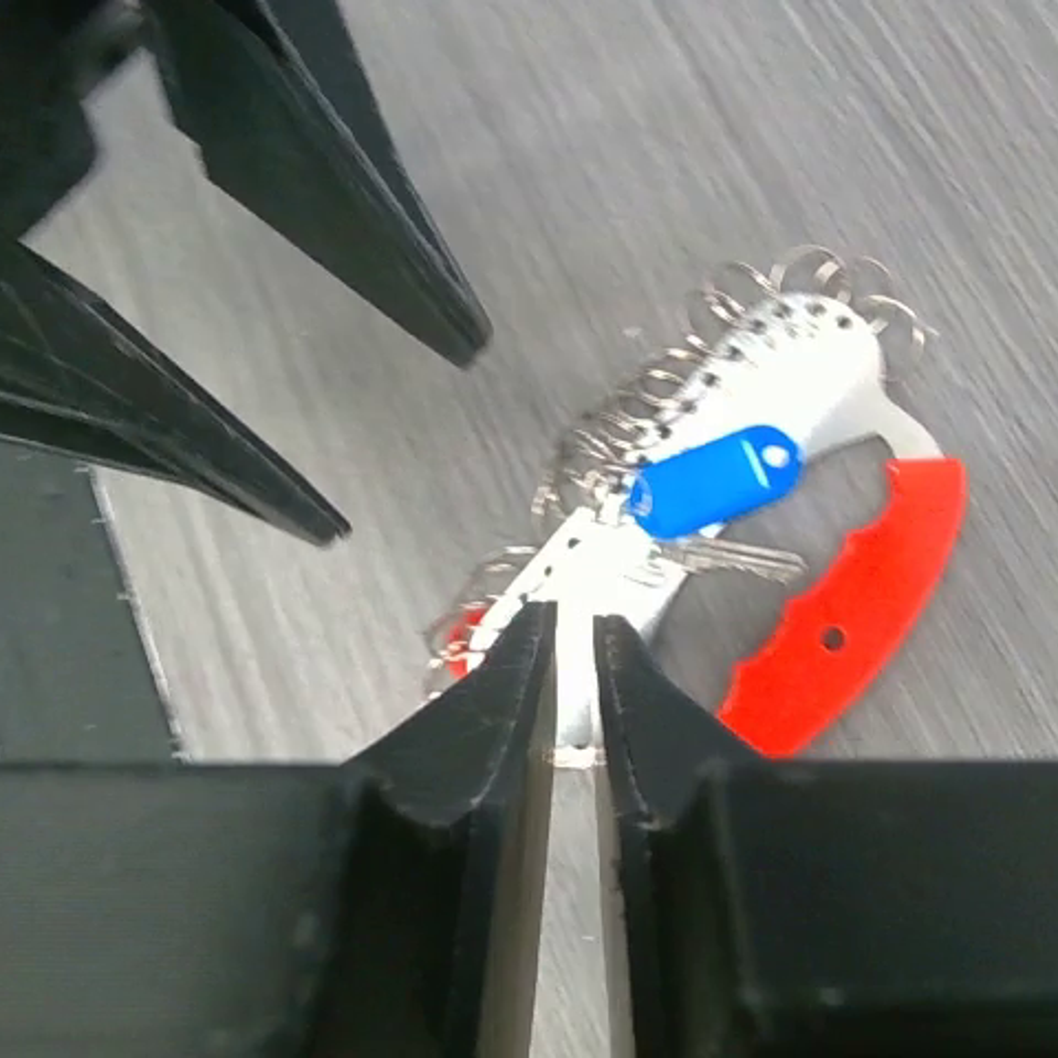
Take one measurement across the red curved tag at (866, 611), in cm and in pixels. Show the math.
Real size ≈ 2.5 cm
Edge pixels: (823, 579), (903, 638)
Size in the image = √((903 - 823)² + (638 - 579)²) = 99 px
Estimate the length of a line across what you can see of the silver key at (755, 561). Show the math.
Real size ≈ 4.2 cm
Edge pixels: (657, 549), (808, 568)
Size in the image = √((808 - 657)² + (568 - 549)²) = 152 px
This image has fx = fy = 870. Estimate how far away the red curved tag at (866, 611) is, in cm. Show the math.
Depth = focal length · real size / size in the image = 870 · 2.5 / 99 = 22.0 cm
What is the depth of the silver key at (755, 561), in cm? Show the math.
Depth = focal length · real size / size in the image = 870 · 4.2 / 152 = 24.0 cm
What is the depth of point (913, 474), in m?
0.233
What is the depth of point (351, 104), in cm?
14.4
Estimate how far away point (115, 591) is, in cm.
26.8
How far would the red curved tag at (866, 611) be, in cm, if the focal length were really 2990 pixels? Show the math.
Depth = focal length · real size / size in the image = 2990 · 2.5 / 99 = 75.5 cm
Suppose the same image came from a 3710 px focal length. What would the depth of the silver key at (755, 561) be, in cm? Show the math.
Depth = focal length · real size / size in the image = 3710 · 4.2 / 152 = 102.5 cm
